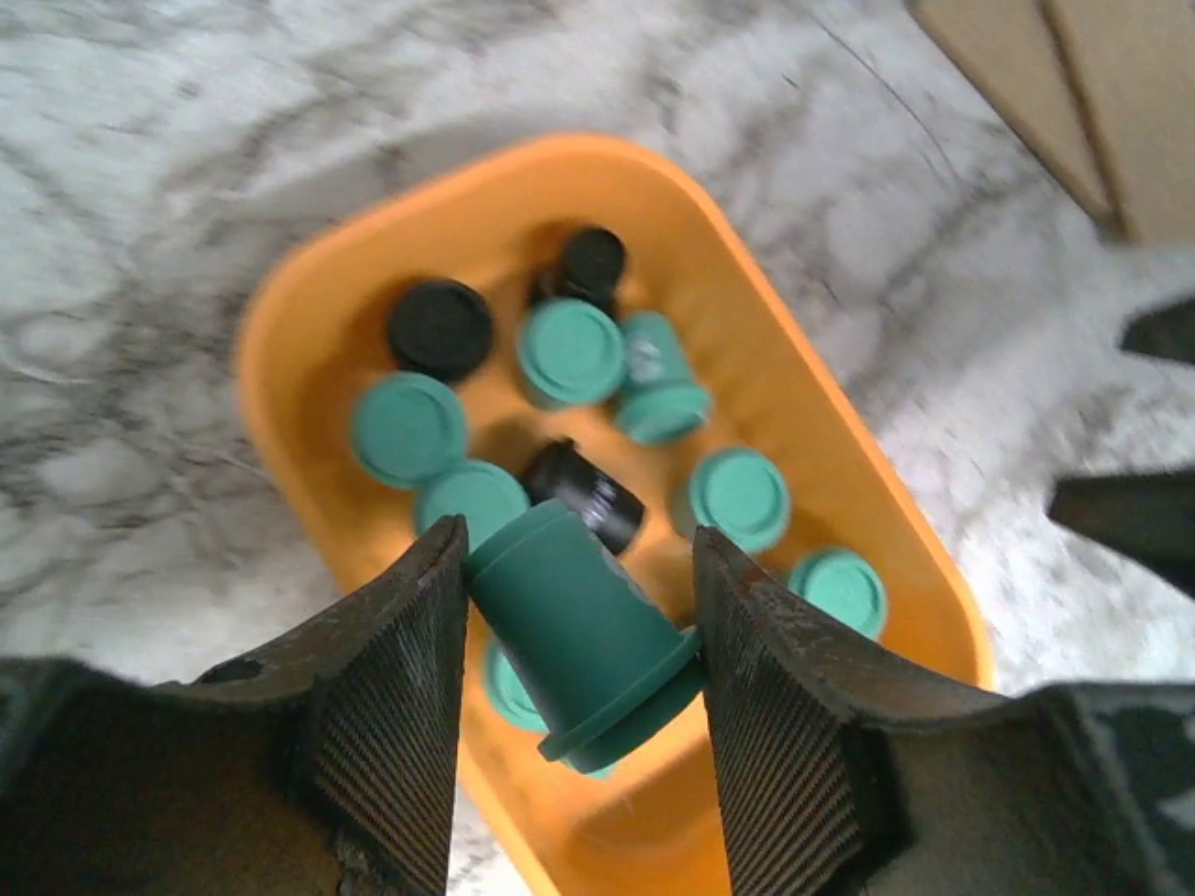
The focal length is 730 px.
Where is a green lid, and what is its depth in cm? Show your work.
Position in the image: (407, 420)
Opposite edges: (357, 458), (456, 399)
Size in the image = sqrt((456 - 357)^2 + (458 - 399)^2) = 115 px
Actual size ≈ 3.5 cm
Depth = focal length * actual size / size in the image = 730 * 3.5 / 115 = 22.2 cm
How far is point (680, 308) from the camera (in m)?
0.282
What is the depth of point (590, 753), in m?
0.124
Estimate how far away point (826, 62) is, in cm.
35.7
